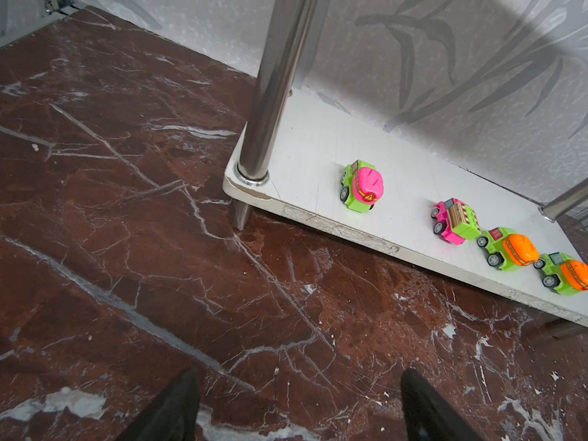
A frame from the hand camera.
In a coordinate system for this image where y increases upward, would the orange-and-green toy car at pixel <512, 250> get a lower y value than the pink-and-green toy car at pixel <360, 179>?
(A) no (B) yes
(B)
If a sideways scanning beam hits the orange-and-green toy car at pixel <512, 250> after the pink-and-green toy car at pixel <360, 179>, is it travelling toward the left or right?
(A) left (B) right
(B)
If this photo were flipped top-to-bottom, would the orange-and-green toy car at pixel <512, 250> be to the left or right of the pink-and-green toy car at pixel <360, 179>?
(A) right (B) left
(A)
